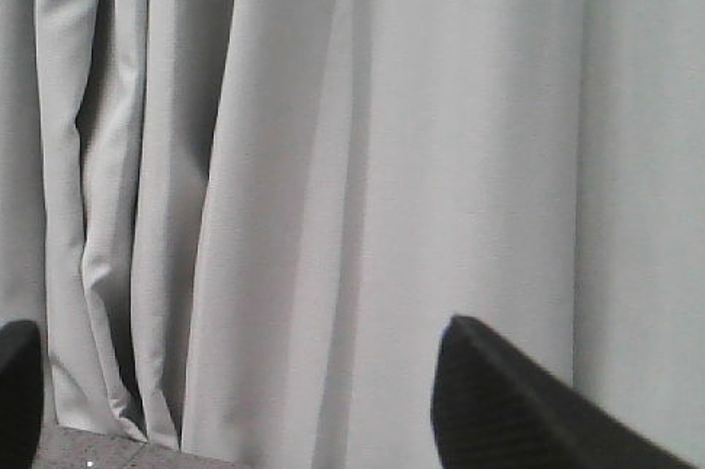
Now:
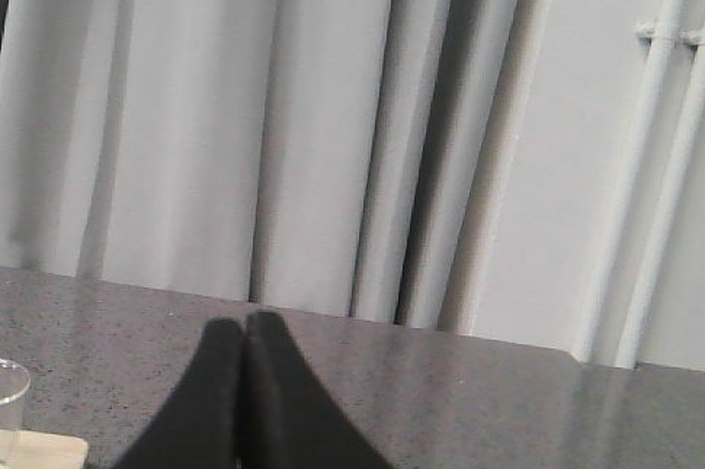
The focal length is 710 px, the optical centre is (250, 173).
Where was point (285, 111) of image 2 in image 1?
[608, 234]
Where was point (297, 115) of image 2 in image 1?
[629, 240]
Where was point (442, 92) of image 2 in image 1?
out of view
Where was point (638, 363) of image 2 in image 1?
out of view
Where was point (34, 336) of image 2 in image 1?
out of view
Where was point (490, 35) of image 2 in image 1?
out of view
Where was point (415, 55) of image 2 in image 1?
out of view
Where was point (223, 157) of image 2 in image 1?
[519, 308]
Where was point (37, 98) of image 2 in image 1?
[254, 233]
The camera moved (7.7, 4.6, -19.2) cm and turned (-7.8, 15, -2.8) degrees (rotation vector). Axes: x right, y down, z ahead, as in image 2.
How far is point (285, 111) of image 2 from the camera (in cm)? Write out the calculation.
In image 1: (608, 234)
Lens distortion: small
Corrected for the turn = (608, 234) rotated by (7.8, -15, 2.8) degrees = (396, 147)
Shift in x = 396 − 285 = 111 px
Pixels from centre = 396 − 250 = 146 px
Depth = (focal length × move right − pixels from centre × move ahead) ÷ shift = (710 × 7.7 − 146 × (-19.2)) ÷ 111 = (5467 − (-2803.2)) ÷ 111 = 8270.2 ÷ 111 = 74.5 cm
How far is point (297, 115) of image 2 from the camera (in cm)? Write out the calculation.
In image 1: (629, 240)
Lens distortion: small
Corrected for the turn = (629, 240) rotated by (7.8, -15, 2.8) degrees = (413, 153)
Shift in x = 413 − 297 = 116 px
Pixels from centre = 413 − 250 = 163 px
Depth = (focal length × move right − pixels from centre × move ahead) ÷ shift = (710 × 7.7 − 163 × (-19.2)) ÷ 116 = (5467 − (-3129.6)) ÷ 116 = 8596.6 ÷ 116 = 74.1 cm
